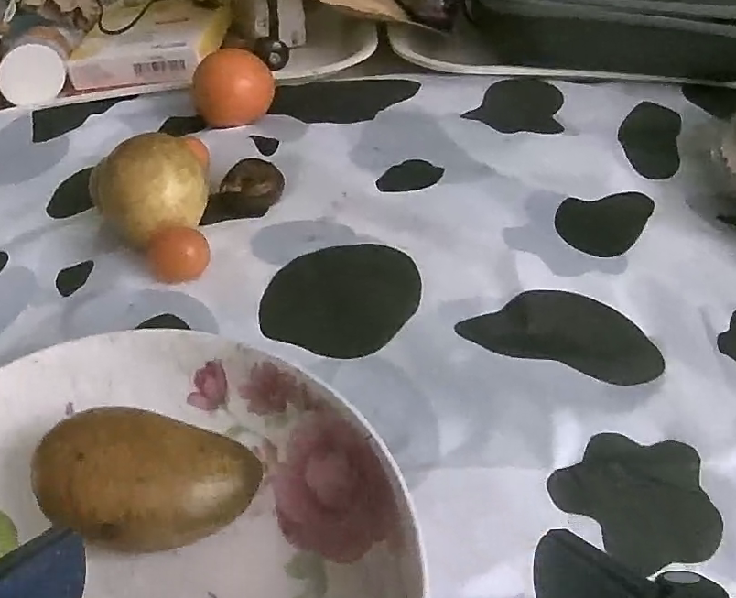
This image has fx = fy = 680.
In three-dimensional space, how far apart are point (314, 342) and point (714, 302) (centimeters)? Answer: I get 18.4 centimeters.
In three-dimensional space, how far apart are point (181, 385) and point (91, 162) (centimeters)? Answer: I get 21.0 centimeters.
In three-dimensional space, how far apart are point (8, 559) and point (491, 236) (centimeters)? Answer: I get 26.7 centimeters.
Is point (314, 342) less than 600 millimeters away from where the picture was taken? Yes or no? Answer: Yes
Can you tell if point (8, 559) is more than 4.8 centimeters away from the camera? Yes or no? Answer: Yes
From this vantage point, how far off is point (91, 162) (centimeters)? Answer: Approximately 39.0 centimeters.
